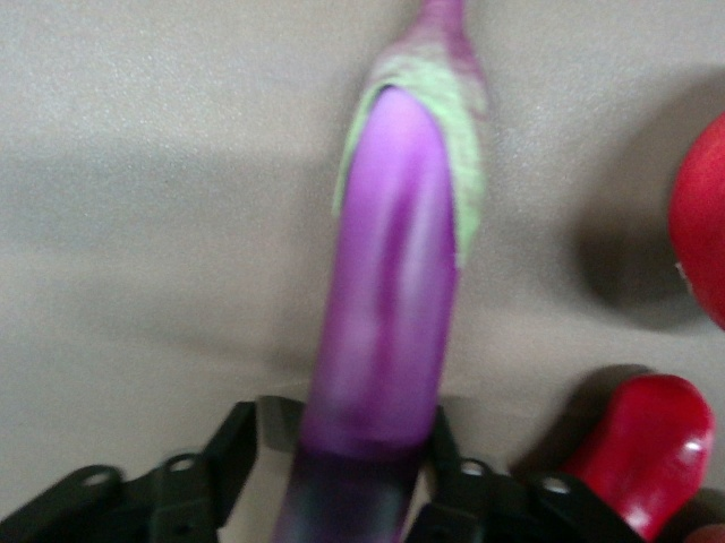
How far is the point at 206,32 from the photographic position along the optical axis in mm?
129

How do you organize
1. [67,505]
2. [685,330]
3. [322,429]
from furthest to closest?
[685,330], [322,429], [67,505]

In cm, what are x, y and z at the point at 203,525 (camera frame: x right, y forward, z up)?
(-3.2, 8.4, -4.8)

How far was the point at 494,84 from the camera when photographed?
0.13 metres

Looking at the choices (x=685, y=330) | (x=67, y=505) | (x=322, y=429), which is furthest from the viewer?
(x=685, y=330)

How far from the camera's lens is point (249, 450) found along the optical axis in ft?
0.49

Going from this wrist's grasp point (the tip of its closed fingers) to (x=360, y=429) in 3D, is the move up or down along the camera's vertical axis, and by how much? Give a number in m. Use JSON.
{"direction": "up", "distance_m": 0.021}

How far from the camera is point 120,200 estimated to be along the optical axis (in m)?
0.14

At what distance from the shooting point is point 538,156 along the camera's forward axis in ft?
0.43

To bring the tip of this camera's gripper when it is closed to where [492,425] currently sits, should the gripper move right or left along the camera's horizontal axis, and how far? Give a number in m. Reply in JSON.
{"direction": "right", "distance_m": 0.054}

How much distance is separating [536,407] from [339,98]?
12.0 centimetres

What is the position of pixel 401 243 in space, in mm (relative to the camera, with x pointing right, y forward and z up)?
(9, 106, 8)

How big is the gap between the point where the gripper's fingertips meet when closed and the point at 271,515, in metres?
0.04

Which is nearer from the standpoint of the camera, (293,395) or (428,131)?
(428,131)

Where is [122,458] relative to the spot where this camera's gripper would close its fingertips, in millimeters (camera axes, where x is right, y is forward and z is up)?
(-82, 1, -7)

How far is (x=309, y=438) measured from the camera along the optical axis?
0.407 ft

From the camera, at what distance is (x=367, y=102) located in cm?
11.2

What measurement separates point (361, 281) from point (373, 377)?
0.03 meters

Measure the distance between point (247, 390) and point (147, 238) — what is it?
0.205 ft

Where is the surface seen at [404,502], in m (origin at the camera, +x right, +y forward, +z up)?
(0.011, 0.125, -0.065)

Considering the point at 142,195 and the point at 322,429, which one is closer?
the point at 322,429

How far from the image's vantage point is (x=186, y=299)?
0.490 ft

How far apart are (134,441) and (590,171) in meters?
0.18

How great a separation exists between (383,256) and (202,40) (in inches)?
3.44

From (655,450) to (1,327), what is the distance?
21.9 cm

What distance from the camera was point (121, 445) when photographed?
16.4cm

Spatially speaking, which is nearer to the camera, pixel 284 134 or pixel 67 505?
pixel 67 505
